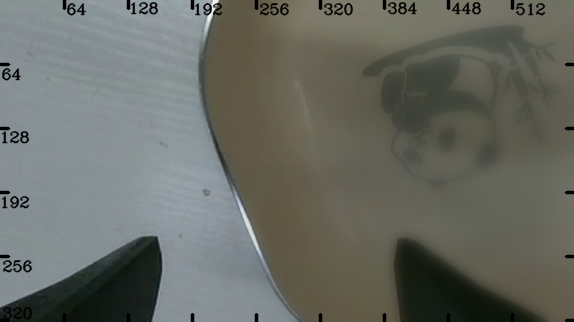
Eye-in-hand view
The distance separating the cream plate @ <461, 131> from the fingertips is 3 inches.
